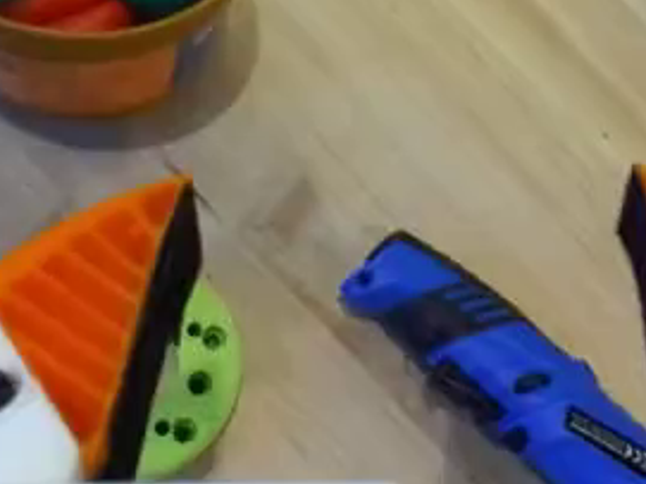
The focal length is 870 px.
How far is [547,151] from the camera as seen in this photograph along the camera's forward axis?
458 mm

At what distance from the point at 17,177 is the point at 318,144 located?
5.44 inches

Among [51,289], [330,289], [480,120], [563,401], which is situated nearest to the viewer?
[51,289]

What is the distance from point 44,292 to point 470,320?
10.13 inches

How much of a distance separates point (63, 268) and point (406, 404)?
0.270 metres

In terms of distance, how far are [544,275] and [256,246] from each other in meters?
0.144

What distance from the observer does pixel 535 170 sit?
1.486 feet

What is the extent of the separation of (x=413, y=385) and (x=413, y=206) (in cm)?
8.8

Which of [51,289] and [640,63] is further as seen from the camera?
[640,63]

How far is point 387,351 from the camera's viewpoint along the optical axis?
1.326 ft

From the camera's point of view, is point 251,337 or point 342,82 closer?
point 251,337

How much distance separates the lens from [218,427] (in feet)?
1.182

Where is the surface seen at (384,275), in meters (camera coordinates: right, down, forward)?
(0.027, 0.014, 0.379)

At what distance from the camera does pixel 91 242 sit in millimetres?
155

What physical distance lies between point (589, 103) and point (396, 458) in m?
0.224

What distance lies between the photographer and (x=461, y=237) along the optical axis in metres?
0.431

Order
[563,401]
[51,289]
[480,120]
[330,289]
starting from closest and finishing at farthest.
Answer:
1. [51,289]
2. [563,401]
3. [330,289]
4. [480,120]

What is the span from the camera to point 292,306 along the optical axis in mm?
402

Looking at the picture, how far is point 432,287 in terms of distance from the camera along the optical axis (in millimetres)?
379

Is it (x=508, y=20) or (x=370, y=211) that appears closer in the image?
(x=370, y=211)

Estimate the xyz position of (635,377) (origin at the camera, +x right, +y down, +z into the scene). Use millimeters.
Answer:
(153, 67, 424)

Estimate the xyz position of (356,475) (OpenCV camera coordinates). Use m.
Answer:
(0.015, 0.099, 0.383)

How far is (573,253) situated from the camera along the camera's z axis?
44.0 centimetres
